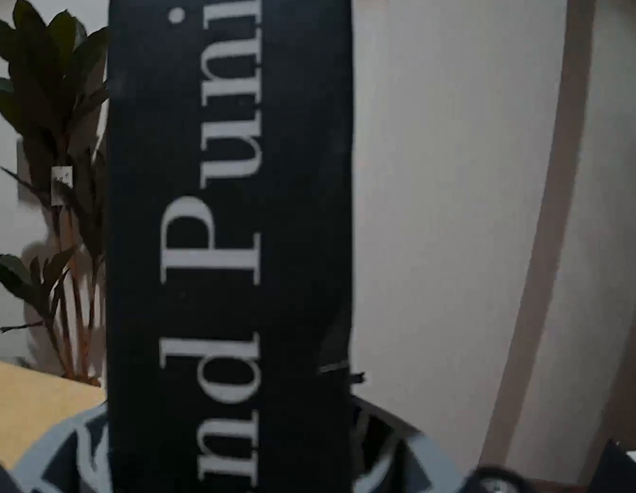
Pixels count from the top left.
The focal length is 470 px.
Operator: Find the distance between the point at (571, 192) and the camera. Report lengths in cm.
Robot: 155 centimeters.
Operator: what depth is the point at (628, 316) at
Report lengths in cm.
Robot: 159 centimeters.
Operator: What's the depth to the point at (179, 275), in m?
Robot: 0.08 meters.
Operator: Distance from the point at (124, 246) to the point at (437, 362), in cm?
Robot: 154 centimeters.
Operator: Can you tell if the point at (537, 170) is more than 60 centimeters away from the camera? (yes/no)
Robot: Yes.
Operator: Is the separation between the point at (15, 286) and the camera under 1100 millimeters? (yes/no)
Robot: No.
